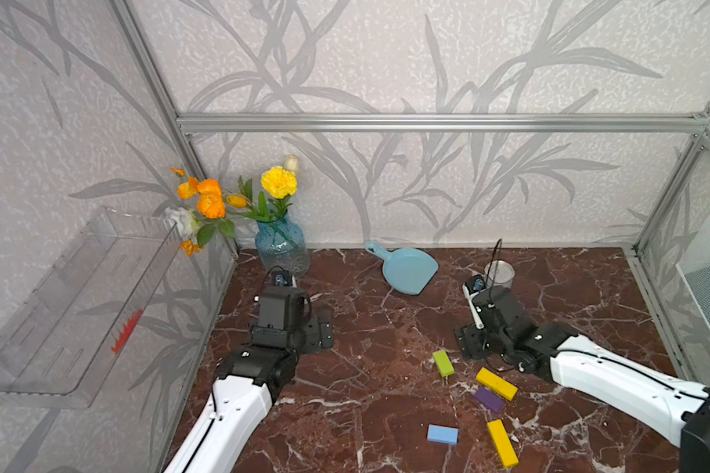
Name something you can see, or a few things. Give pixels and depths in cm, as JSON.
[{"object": "orange yellow flower bouquet", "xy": [215, 211], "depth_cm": 80.8}]
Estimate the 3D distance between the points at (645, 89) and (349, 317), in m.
0.852
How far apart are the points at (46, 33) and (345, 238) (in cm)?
74.0
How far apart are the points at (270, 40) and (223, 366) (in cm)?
66.2
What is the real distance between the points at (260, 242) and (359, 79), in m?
0.467
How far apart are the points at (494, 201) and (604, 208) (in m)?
0.308
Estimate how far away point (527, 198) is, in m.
1.157
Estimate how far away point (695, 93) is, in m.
0.931
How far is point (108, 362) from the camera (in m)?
0.632
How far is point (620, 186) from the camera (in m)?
1.128
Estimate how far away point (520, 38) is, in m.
0.855
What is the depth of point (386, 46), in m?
0.862
